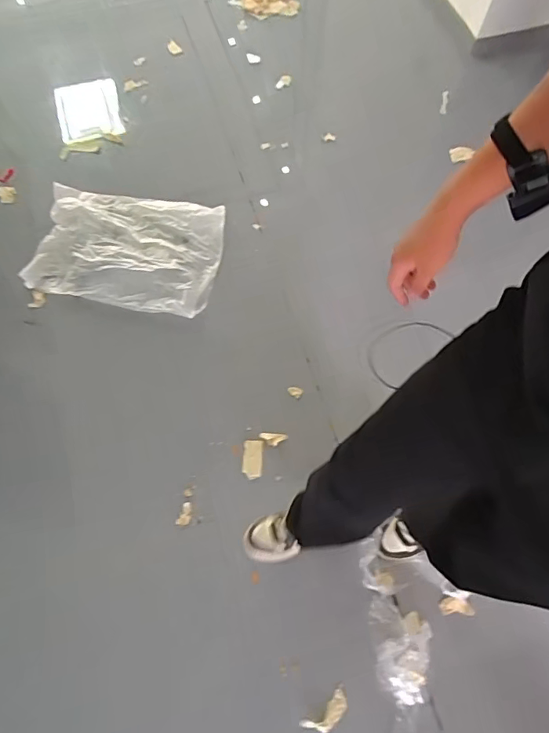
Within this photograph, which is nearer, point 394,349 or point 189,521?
point 394,349

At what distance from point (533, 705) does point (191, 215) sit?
180.5 cm

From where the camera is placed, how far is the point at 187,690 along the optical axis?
3.802ft

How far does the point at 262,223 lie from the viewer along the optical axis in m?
1.695

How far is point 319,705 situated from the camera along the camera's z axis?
1131 millimetres

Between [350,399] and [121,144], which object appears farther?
[121,144]

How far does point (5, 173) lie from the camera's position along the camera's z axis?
1919mm

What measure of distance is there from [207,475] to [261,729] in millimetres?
630

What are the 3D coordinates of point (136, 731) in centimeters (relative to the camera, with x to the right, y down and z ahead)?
(-34.0, 89.6, 111.4)

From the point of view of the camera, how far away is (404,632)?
1193mm

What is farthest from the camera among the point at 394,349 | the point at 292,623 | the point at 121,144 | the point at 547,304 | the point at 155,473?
the point at 121,144

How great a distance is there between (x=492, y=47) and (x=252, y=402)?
6.571 ft

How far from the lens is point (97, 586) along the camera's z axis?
1294mm

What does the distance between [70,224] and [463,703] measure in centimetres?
195.3

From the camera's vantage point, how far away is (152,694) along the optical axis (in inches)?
45.90

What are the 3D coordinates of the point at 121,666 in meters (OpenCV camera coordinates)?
(-0.405, 0.797, 1.206)

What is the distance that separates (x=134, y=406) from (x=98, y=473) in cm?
23.1

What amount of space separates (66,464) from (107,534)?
0.909 feet

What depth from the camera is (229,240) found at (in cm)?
166.2

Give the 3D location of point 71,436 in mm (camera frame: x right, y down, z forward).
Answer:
(-657, 227, 1471)

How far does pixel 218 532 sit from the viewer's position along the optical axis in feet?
4.265

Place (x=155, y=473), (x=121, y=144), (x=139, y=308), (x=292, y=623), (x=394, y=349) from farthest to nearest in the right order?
(x=121, y=144), (x=139, y=308), (x=155, y=473), (x=292, y=623), (x=394, y=349)

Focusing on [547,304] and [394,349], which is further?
[394,349]
